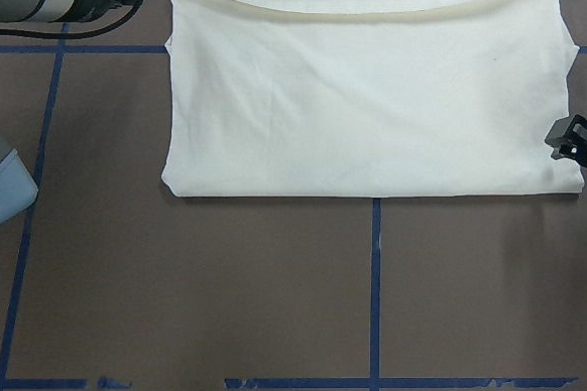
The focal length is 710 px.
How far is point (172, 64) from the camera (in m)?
0.880
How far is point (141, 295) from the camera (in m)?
0.789
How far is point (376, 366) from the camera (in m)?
0.761
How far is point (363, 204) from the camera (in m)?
0.826
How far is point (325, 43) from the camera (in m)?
0.895
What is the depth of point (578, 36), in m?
0.904
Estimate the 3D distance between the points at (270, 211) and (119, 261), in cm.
17.7
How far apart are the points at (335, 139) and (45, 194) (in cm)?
34.3
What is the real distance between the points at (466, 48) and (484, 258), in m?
0.265
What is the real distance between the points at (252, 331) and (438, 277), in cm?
21.4
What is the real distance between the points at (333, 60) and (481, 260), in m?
0.306
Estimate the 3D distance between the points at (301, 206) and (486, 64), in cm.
28.9
